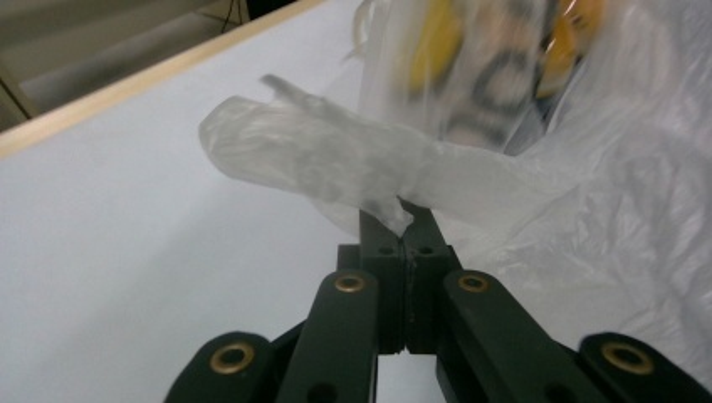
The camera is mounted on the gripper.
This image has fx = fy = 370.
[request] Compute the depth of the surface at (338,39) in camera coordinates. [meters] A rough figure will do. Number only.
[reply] 0.44
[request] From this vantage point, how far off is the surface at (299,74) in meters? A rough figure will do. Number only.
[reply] 0.38
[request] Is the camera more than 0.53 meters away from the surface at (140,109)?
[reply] no
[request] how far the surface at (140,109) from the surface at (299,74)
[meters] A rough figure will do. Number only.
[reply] 0.15
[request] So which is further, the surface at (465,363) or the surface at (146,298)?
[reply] surface at (146,298)
